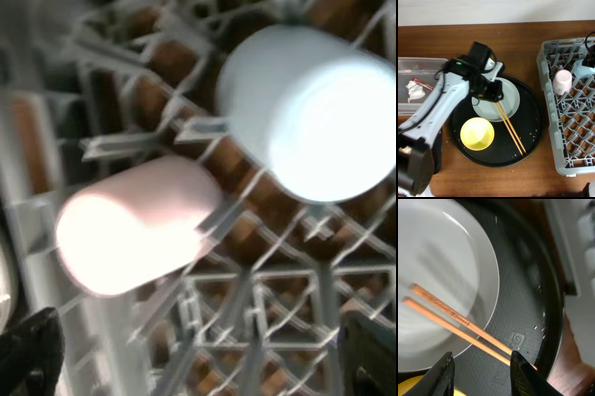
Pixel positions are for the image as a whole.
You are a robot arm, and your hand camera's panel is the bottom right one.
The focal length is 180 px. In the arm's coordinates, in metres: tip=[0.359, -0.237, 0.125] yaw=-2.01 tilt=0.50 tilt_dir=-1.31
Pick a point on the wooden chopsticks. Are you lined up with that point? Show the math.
Wooden chopsticks: pixel (455, 315)
Going straight down, the gripper lands at: (447, 318)
Error right in the picture ≈ 0.008 m
Error up in the picture ≈ 0.002 m
Picture right, in the arm's axes = (cos(yaw), sin(yaw)) = (cos(-2.01), sin(-2.01)) = (-0.425, -0.905)
Picture up, in the arm's axes = (-sin(yaw), cos(yaw)) = (0.905, -0.425)
Move = error right × picture right + error up × picture up = 0.008 × (-0.425, -0.905) + 0.002 × (0.905, -0.425) = (-0.002, -0.008) m
New position = tip + move = (0.359, -0.237) + (-0.002, -0.008) = (0.357, -0.245) m
Length of the move = √((-0.002)² + (-0.008)²) = 0.008 m
Lined up (within 0.02 m)? 0.008 < 0.02, so yes
